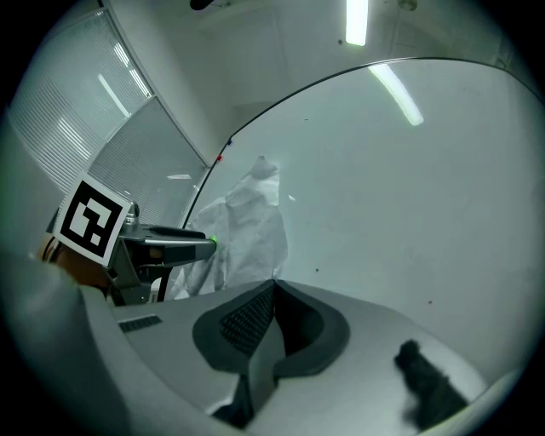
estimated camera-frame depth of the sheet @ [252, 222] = 157 mm
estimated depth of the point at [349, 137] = 128 mm
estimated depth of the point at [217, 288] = 149 mm
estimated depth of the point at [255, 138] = 322 mm
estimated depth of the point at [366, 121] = 120 mm
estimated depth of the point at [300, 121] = 216 mm
